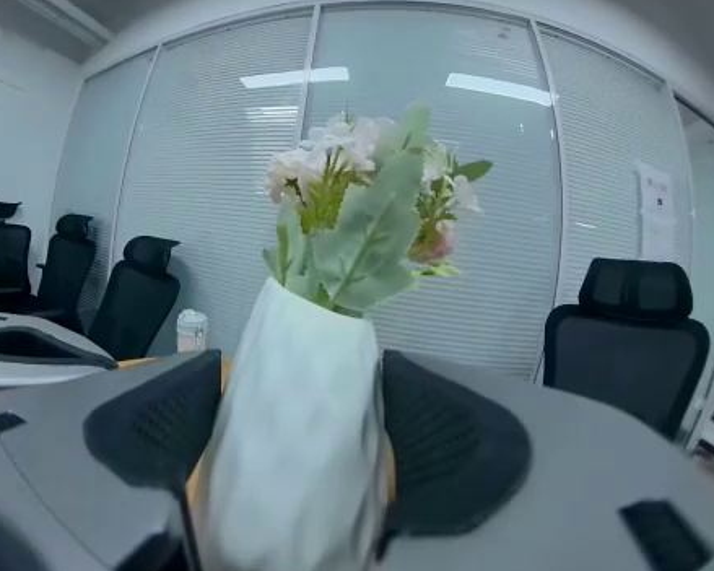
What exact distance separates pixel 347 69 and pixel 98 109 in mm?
1851

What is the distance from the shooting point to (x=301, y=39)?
76.8cm

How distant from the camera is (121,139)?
34.39 inches

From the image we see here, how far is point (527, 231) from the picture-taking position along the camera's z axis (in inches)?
33.45

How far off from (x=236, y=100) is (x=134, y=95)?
88.2 cm

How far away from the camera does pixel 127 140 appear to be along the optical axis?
87.3 centimetres

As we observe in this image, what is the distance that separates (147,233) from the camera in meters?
0.95

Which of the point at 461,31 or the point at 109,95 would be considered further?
the point at 109,95

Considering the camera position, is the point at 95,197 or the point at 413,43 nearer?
the point at 413,43

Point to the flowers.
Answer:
(366, 207)

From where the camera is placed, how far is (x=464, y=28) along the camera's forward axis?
0.72m

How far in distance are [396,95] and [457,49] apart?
0.39m

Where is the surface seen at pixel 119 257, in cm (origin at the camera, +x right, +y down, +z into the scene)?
(-131.6, -9.4, 97.9)

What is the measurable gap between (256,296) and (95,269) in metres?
1.20

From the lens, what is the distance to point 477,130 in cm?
80.5

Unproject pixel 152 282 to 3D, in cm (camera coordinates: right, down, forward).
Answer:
(-82.7, 2.2, 79.5)

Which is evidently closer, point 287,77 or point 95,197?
point 287,77

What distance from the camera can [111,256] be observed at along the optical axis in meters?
0.97
